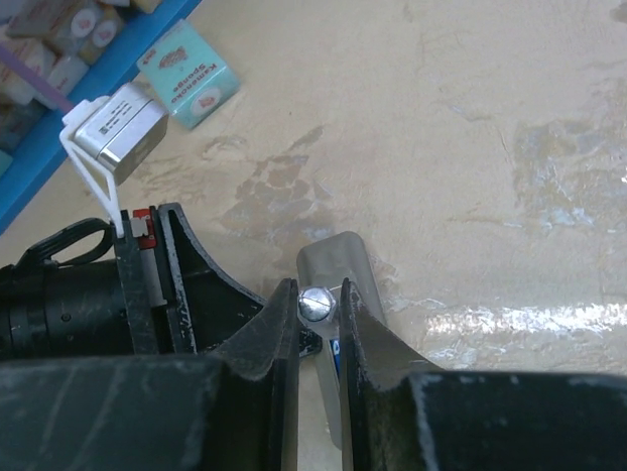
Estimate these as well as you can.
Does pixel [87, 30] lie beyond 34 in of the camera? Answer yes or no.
No
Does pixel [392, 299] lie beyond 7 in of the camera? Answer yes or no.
Yes
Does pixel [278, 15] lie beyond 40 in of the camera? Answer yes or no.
No
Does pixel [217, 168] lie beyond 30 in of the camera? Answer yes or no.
No
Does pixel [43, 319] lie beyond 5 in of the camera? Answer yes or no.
Yes
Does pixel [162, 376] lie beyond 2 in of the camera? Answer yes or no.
No
